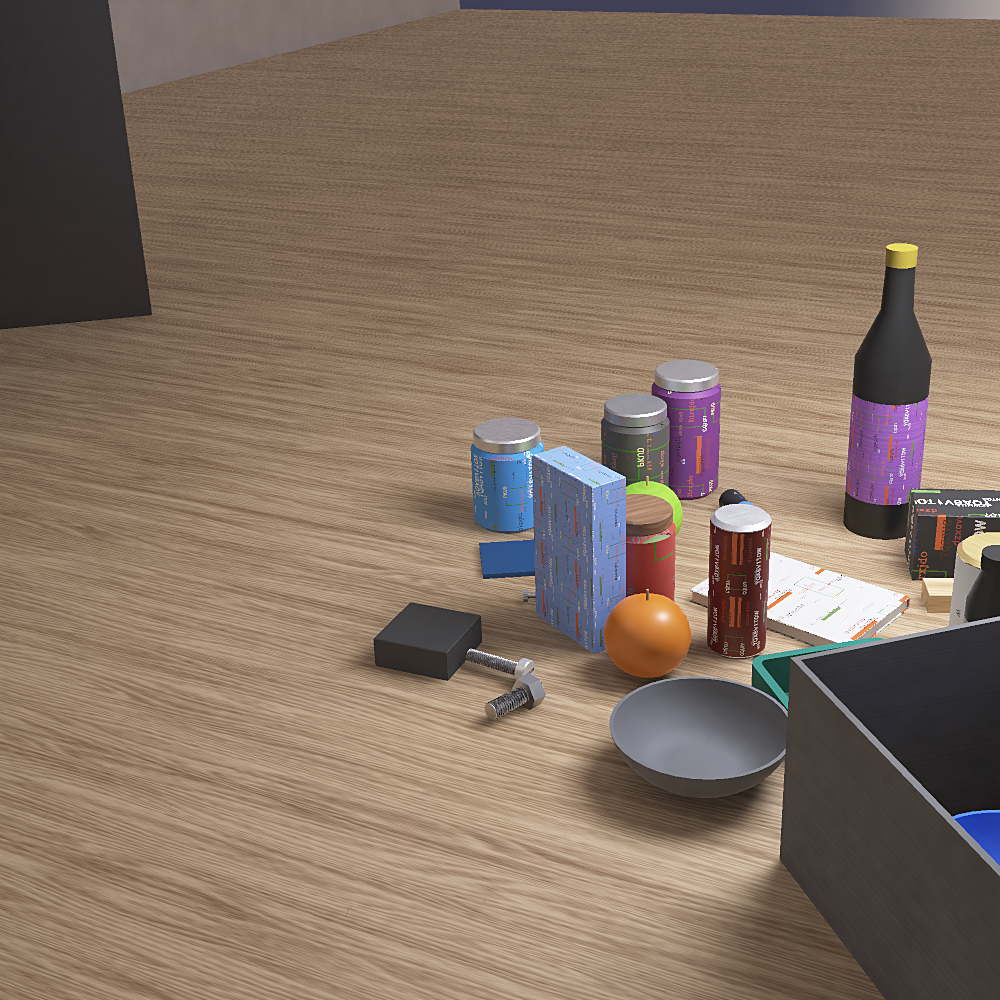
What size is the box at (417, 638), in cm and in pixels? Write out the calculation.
Physical size ≈ 8.2 cm
Endpoints: (380, 632), (469, 648)
Size in the image = √((469 - 380)² + (648 - 632)²) = 90 px
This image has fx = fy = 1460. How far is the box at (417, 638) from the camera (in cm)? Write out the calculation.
Depth = focal length · physical size / size in the image = 1460 · 8.2 / 90 = 133.0 cm
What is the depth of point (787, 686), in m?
1.26
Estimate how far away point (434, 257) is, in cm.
259.2
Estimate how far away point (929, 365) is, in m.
1.46
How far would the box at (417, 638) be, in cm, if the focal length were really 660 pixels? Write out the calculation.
Depth = focal length · physical size / size in the image = 660 · 8.2 / 90 = 60.1 cm
